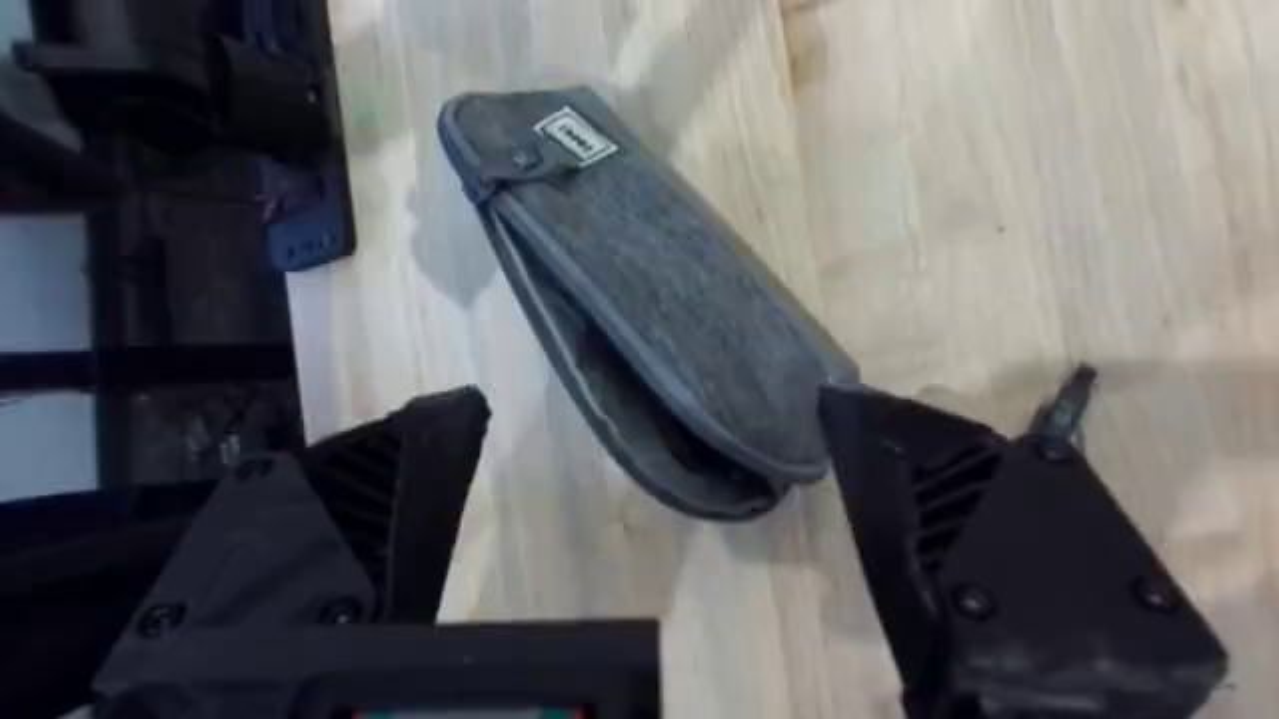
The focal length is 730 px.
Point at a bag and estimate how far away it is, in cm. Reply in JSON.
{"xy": [660, 280], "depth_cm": 28.0}
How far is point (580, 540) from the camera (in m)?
0.393
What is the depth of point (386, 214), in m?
0.452
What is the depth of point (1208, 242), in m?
0.264
